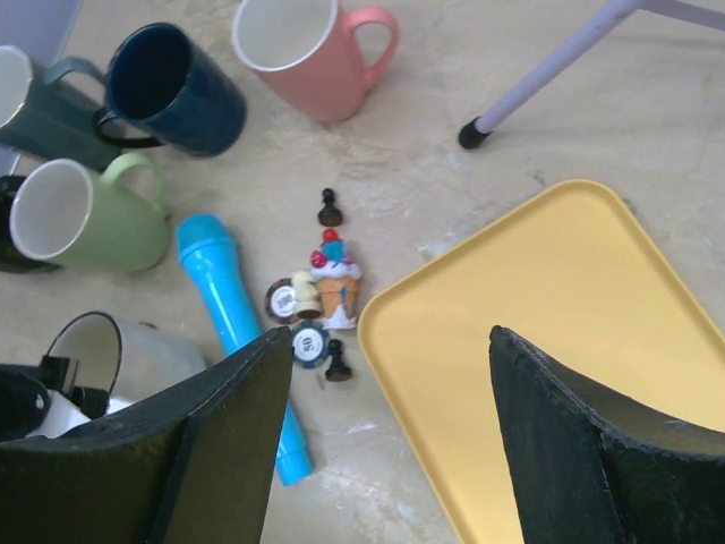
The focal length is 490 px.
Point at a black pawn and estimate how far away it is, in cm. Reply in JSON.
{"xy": [338, 373], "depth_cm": 38.0}
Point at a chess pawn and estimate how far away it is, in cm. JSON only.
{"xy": [304, 283], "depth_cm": 41.0}
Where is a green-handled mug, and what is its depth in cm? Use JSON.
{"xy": [84, 226], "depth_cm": 36.9}
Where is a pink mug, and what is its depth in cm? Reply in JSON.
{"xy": [293, 34], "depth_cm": 40.3}
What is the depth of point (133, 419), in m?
0.080
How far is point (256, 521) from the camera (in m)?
0.112
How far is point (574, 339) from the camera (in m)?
0.351
